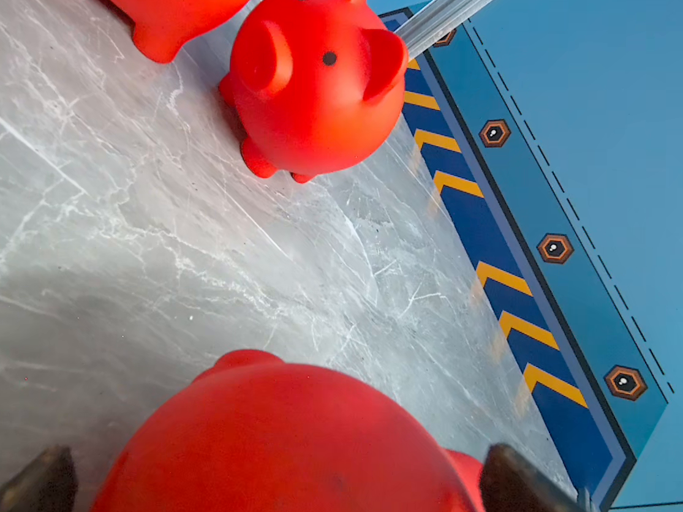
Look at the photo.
Relative to the gripper, the gripped red piggy bank at pixel <312, 84> is on the right.
The approach-axis offset between the TCP and the gripped red piggy bank at pixel <312, 84> is 157 millimetres.
In the tool frame, the up-or-down offset from the tool line to the gripped red piggy bank at pixel <312, 84> is 58 millimetres up.
